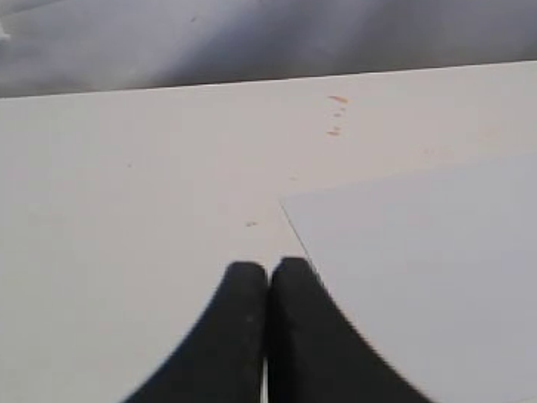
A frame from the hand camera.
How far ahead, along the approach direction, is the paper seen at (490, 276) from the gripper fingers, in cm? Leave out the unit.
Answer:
28.3
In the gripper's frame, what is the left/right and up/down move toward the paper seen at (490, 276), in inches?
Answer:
right 5.3, then down 6.1
